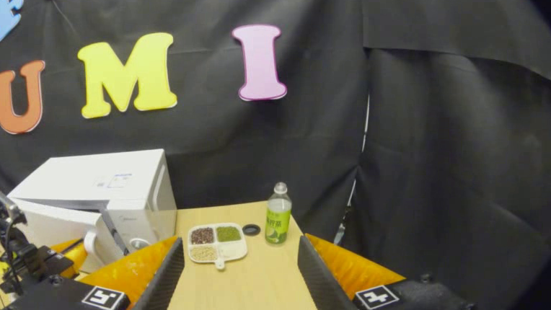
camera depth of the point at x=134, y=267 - 0.089 metres
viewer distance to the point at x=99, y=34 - 0.519 metres
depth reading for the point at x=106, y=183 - 0.424 metres
